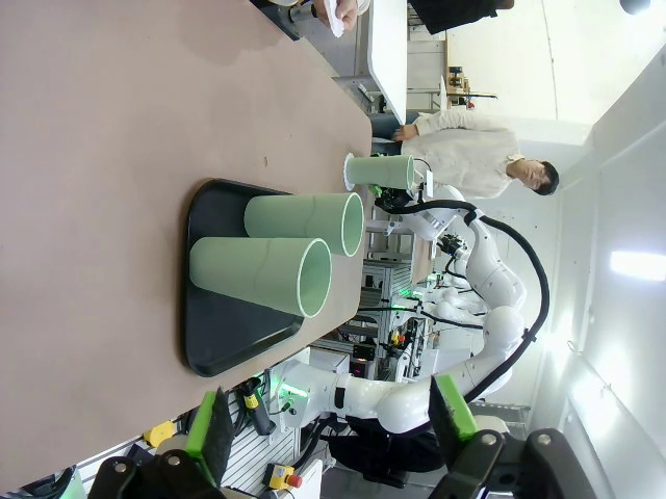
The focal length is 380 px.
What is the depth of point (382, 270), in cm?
251.3
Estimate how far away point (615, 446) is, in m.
2.038
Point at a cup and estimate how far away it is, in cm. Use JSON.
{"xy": [281, 274], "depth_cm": 37.3}
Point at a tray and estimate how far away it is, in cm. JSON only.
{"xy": [225, 330], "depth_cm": 52.3}
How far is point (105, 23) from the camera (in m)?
0.270
